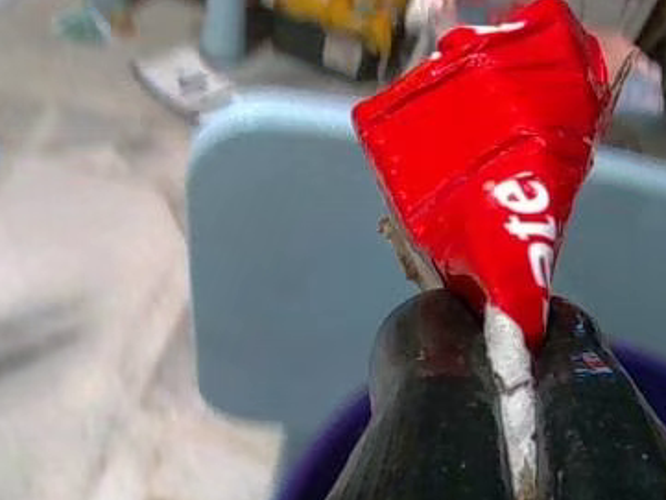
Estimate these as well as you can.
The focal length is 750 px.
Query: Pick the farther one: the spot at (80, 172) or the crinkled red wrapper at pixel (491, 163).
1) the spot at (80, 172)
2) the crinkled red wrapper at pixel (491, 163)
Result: 1
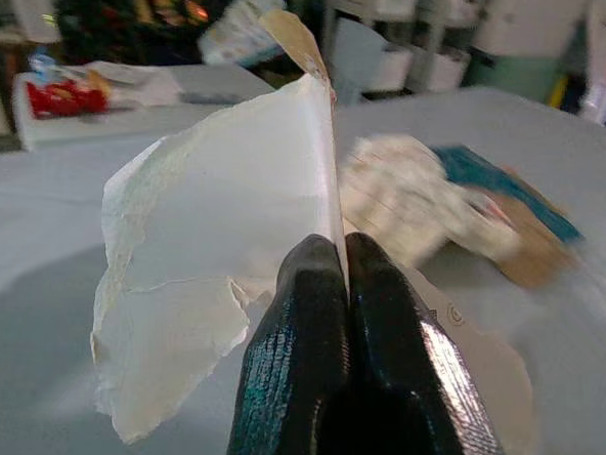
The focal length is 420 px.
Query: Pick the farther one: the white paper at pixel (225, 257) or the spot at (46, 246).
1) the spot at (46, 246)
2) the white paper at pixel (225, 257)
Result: 1
